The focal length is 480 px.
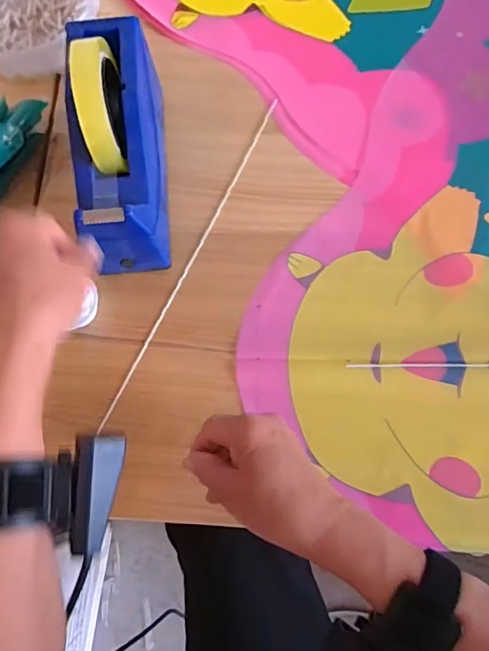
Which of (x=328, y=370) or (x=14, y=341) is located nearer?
(x=14, y=341)

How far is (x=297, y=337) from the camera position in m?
0.43

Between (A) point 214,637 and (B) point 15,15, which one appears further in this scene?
(B) point 15,15

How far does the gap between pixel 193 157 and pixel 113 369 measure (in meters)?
0.23

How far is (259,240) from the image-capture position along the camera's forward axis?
460 millimetres

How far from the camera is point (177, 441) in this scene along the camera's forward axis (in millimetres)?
414

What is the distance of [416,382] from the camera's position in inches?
16.45

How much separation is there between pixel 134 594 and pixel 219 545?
1.812ft

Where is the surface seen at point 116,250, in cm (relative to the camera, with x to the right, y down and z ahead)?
(-10.6, -6.2, 40.3)

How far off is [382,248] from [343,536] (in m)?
0.27

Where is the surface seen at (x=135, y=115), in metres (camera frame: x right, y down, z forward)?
(-0.089, -0.171, 0.396)

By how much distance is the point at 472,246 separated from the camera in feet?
1.50

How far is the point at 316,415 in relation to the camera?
0.41 meters

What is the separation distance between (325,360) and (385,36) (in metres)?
0.36

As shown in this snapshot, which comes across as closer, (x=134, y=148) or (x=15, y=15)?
(x=134, y=148)

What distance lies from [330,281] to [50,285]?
0.26 m

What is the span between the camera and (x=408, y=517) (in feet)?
1.28

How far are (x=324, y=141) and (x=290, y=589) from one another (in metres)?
0.42

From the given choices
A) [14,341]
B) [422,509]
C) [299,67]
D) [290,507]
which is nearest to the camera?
[14,341]

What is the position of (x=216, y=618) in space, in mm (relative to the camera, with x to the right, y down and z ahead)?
(-23, 254, 416)

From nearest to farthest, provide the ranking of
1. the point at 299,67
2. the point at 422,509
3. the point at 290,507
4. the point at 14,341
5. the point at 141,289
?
the point at 14,341 < the point at 290,507 < the point at 422,509 < the point at 141,289 < the point at 299,67

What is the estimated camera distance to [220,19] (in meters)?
0.53

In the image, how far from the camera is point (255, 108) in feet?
1.65
